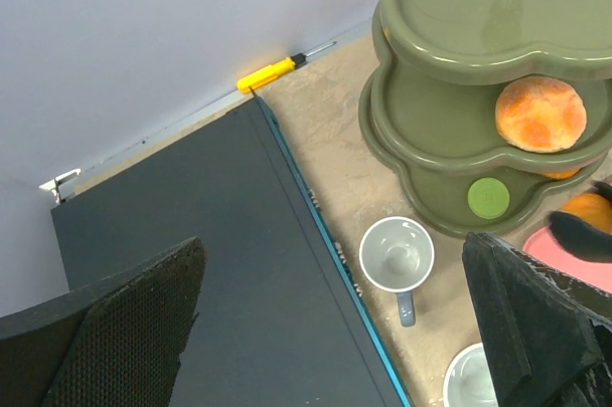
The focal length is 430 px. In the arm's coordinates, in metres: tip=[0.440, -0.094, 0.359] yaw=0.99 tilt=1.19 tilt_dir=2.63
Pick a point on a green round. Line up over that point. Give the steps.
Green round: at (489, 198)
Going straight down, the gripper lands at: (404, 297)
Offset right in the picture: about 0.092 m
Offset up in the picture: about 0.107 m
Picture right, in the arm's axes = (cos(yaw), sin(yaw)) = (cos(0.99), sin(0.99)) = (0.549, 0.836)
Picture up, in the arm's axes = (-sin(yaw), cos(yaw)) = (-0.836, 0.549)
Move = offset right * picture right + offset up * picture up = 0.092 * (0.549, 0.836) + 0.107 * (-0.836, 0.549) = (-0.039, 0.136) m
Goal = tip + move = (0.440, -0.094) + (-0.039, 0.136) = (0.401, 0.042) m
Length of the move = sqrt((-0.039)^2 + 0.136^2) = 0.141 m
Lined up before moving (within 0.02 m)? 0.141 >= 0.02, so no
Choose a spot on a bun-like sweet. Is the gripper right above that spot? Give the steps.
Bun-like sweet: at (540, 103)
Going straight down, the gripper lands at: (404, 297)
Offset right in the picture: about 0.117 m
Offset up in the picture: about 0.135 m
Picture right, in the arm's axes = (cos(yaw), sin(yaw)) = (cos(0.99), sin(0.99)) = (0.549, 0.836)
Picture up, in the arm's axes = (-sin(yaw), cos(yaw)) = (-0.836, 0.549)
Move = offset right * picture right + offset up * picture up = 0.117 * (0.549, 0.836) + 0.135 * (-0.836, 0.549) = (-0.049, 0.172) m
Goal = tip + move = (0.440, -0.094) + (-0.049, 0.172) = (0.391, 0.078) m
Length of the move = sqrt((-0.049)^2 + 0.172^2) = 0.179 m
Lined up (within 0.02 m)? 0.179 >= 0.02, so no
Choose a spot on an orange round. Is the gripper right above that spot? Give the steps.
Orange round: at (598, 220)
Going straight down, the gripper lands at: (404, 297)
Offset right in the picture: about 0.129 m
Offset up in the picture: about 0.033 m
Picture right, in the arm's axes = (cos(yaw), sin(yaw)) = (cos(0.99), sin(0.99)) = (0.549, 0.836)
Picture up, in the arm's axes = (-sin(yaw), cos(yaw)) = (-0.836, 0.549)
Move = offset right * picture right + offset up * picture up = 0.129 * (0.549, 0.836) + 0.033 * (-0.836, 0.549) = (0.043, 0.126) m
Goal = tip + move = (0.440, -0.094) + (0.043, 0.126) = (0.483, 0.032) m
Length of the move = sqrt(0.043^2 + 0.126^2) = 0.133 m
Lined up (within 0.02 m)? 0.133 >= 0.02, so no
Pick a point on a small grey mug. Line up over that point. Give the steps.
Small grey mug: at (397, 246)
Going straight down, the gripper lands at: (404, 297)
Offset right in the picture: about -0.005 m
Offset up in the picture: about 0.046 m
Picture right, in the arm's axes = (cos(yaw), sin(yaw)) = (cos(0.99), sin(0.99)) = (0.549, 0.836)
Picture up, in the arm's axes = (-sin(yaw), cos(yaw)) = (-0.836, 0.549)
Move = offset right * picture right + offset up * picture up = -0.005 * (0.549, 0.836) + 0.046 * (-0.836, 0.549) = (-0.041, 0.021) m
Goal = tip + move = (0.440, -0.094) + (-0.041, 0.021) = (0.399, -0.073) m
Length of the move = sqrt((-0.041)^2 + 0.021^2) = 0.046 m
Lined up before moving (within 0.02 m)? 0.046 >= 0.02, so no
